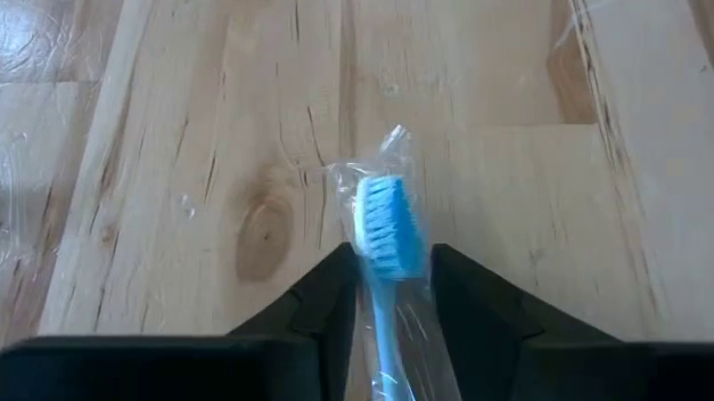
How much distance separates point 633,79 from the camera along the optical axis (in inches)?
5.09

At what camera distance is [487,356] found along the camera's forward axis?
2.71 inches

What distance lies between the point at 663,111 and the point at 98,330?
0.194 m

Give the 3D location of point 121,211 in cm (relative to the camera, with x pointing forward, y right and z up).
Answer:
(11.9, -7.6, -0.4)

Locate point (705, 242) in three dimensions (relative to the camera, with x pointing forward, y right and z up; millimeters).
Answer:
(110, 105, -13)

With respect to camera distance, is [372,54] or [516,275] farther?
[372,54]

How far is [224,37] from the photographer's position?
0.140m

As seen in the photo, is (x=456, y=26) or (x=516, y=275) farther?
(x=456, y=26)

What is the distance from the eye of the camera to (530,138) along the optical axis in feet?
0.402

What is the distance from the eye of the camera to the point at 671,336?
0.332 ft

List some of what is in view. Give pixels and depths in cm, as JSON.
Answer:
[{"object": "blue toothbrush", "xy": [386, 240], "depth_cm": 9.7}]

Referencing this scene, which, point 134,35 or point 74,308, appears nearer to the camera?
point 74,308

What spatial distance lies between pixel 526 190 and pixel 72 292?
0.143 metres

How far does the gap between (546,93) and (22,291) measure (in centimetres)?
18.1

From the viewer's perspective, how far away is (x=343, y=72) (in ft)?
0.438

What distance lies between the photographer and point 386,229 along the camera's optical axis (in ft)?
0.320

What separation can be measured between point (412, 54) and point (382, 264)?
0.081 meters

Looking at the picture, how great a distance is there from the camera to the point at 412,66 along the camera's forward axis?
5.25 inches
